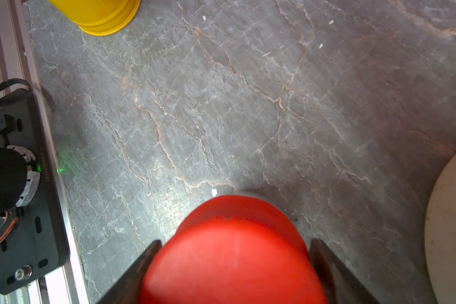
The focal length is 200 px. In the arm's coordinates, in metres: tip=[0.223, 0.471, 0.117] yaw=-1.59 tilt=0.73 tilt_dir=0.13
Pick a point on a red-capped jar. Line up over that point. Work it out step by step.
Red-capped jar: pixel (231, 277)
Where the gripper would land: (235, 254)
Gap right in the image ≈ 0.002 m
Gap up in the image ≈ 0.001 m
Image right, in the arm's axes = (cos(yaw), sin(yaw)) = (cos(-1.59), sin(-1.59)) = (-0.019, -1.000)
Image up, in the arm's axes = (-sin(yaw), cos(yaw)) = (1.000, -0.019)
Move = gap right × image right + gap up × image up = 0.002 × (-0.019, -1.000) + 0.001 × (1.000, -0.019) = (0.001, -0.002) m
Goal = tip + move = (0.223, 0.471) + (0.001, -0.002) = (0.224, 0.469) m
Distance to move = √(0.001² + (-0.002)²) = 0.002 m
Already lined up (within 0.02 m)? 0.002 < 0.02, so yes
